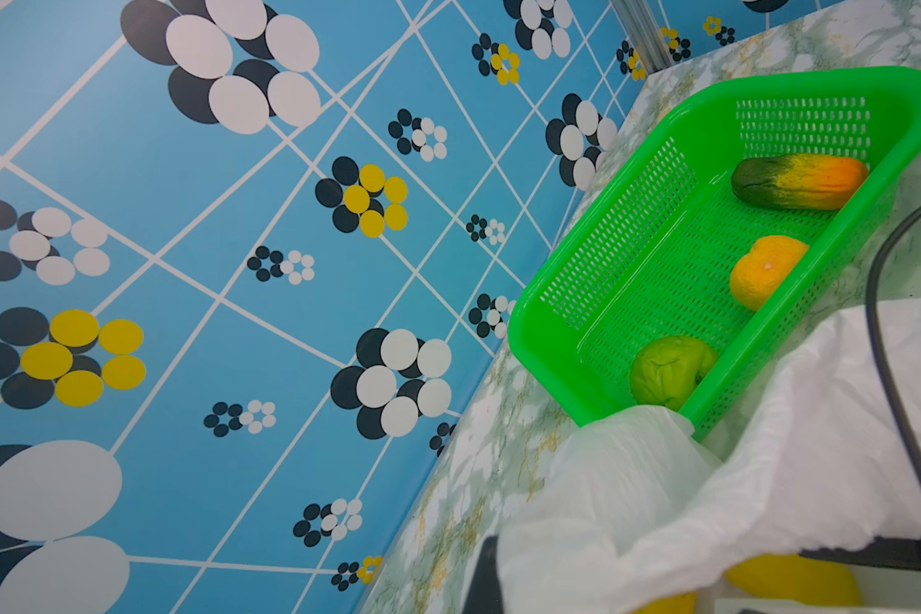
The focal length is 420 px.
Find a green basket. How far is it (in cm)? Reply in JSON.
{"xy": [632, 284], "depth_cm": 53.2}
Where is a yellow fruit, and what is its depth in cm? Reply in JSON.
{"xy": [764, 269], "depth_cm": 35.5}
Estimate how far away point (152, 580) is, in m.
0.454
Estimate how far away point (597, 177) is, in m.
0.716
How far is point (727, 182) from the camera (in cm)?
51.7
